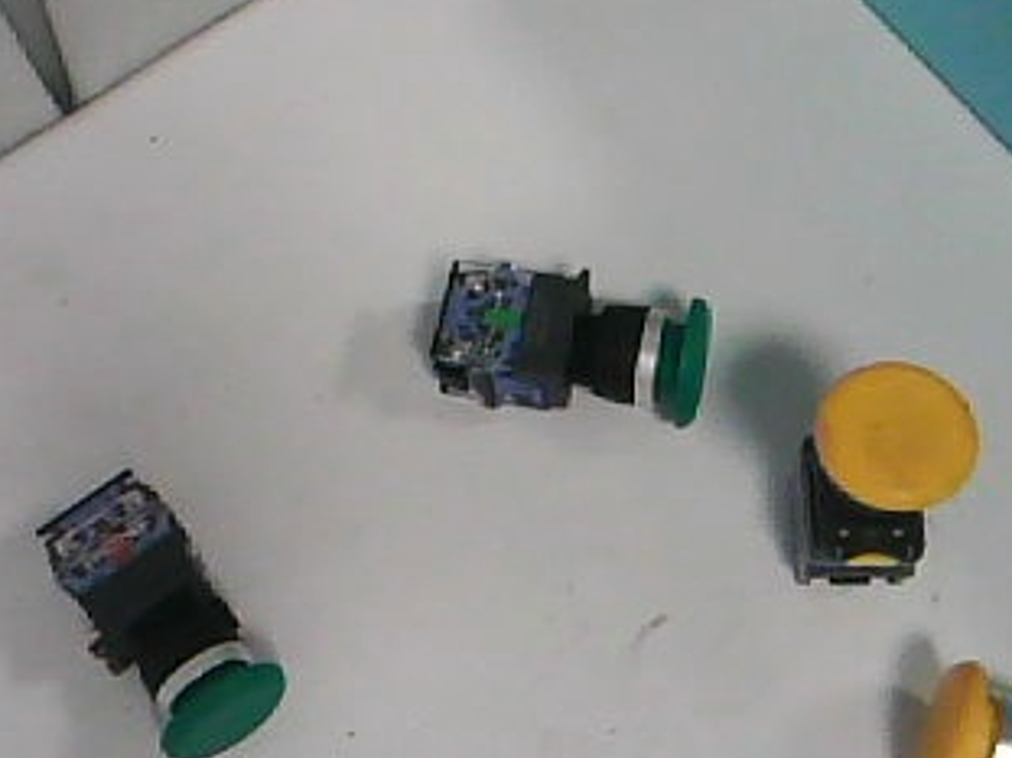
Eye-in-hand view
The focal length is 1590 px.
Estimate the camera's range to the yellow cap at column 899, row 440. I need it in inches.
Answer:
Estimated at 15.1 in.
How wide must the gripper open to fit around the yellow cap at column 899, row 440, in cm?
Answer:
Just about 3.8 cm.
